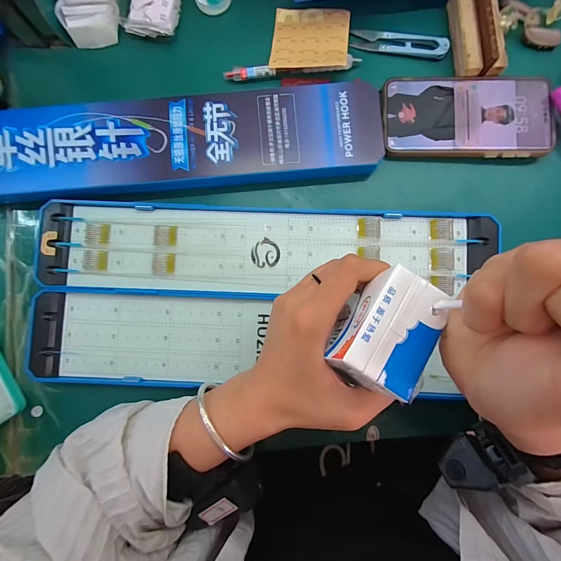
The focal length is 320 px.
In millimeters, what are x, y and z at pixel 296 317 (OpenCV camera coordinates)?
(10, 23, 203)

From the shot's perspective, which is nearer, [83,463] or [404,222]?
[83,463]

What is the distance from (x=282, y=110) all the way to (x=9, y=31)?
0.307m

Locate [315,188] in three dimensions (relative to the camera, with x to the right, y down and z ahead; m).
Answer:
(0.036, -0.096, 0.327)

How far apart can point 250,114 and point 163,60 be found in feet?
0.491

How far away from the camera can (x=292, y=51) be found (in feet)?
1.096

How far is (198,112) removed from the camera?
0.310m

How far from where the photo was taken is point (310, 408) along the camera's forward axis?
8.23 inches

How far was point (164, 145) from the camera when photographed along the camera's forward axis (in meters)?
0.307

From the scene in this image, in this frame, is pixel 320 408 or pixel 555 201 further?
pixel 555 201

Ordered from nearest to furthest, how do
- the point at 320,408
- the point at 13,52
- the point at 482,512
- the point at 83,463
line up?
the point at 320,408
the point at 83,463
the point at 482,512
the point at 13,52

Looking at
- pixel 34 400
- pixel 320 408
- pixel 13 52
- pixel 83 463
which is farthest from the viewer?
pixel 13 52

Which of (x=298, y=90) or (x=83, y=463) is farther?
(x=298, y=90)

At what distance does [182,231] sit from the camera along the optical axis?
318 millimetres

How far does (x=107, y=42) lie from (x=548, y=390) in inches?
18.79

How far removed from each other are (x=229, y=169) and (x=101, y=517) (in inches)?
11.86

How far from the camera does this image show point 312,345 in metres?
0.197

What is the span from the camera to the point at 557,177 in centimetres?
32.1

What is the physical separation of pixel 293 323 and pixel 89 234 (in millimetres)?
244

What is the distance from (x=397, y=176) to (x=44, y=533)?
0.415 m

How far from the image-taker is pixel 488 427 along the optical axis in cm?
22.0

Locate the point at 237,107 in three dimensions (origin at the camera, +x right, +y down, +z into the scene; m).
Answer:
(-0.042, -0.171, 0.311)

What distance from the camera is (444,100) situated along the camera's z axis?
321 millimetres
